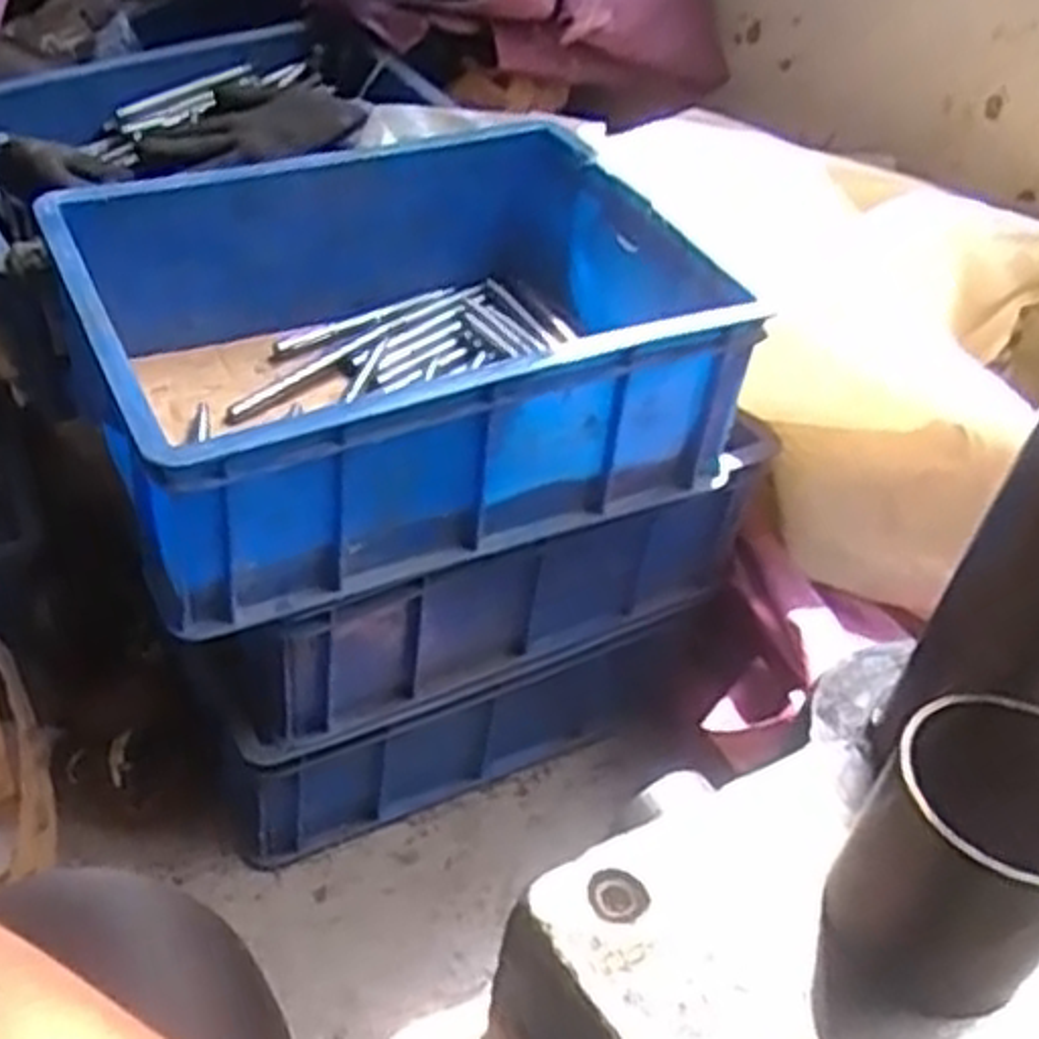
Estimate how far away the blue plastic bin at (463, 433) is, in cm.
82.1
